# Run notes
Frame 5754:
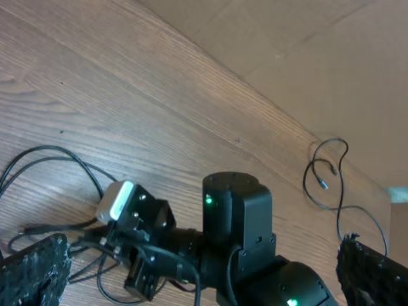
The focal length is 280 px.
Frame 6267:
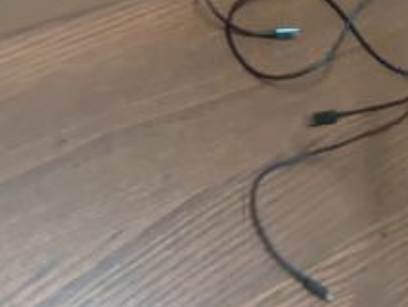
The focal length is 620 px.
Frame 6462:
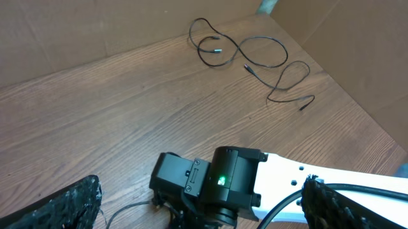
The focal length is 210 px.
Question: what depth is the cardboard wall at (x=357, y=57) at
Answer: Roughly 758 millimetres.

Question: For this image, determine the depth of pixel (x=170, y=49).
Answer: Roughly 708 millimetres.

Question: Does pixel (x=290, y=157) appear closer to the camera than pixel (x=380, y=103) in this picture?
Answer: yes

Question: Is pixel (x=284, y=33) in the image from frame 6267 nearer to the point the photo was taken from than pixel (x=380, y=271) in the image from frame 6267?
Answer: no

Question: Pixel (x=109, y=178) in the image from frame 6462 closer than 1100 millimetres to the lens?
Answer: yes

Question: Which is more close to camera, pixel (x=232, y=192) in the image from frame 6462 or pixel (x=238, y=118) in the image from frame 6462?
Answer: That would be pixel (x=232, y=192) in the image from frame 6462.

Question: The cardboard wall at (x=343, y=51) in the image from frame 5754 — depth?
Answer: Looks like 497 millimetres.

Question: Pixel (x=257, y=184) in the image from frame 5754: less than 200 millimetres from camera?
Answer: no

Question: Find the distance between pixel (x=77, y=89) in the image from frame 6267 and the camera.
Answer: 668 millimetres.

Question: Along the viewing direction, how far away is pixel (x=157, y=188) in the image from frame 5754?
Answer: About 492 millimetres.

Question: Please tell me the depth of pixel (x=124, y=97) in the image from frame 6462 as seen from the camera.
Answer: Pixel (x=124, y=97) in the image from frame 6462 sits about 580 millimetres away.

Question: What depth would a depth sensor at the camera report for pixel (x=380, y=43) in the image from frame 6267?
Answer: Roughly 804 millimetres from the viewpoint.

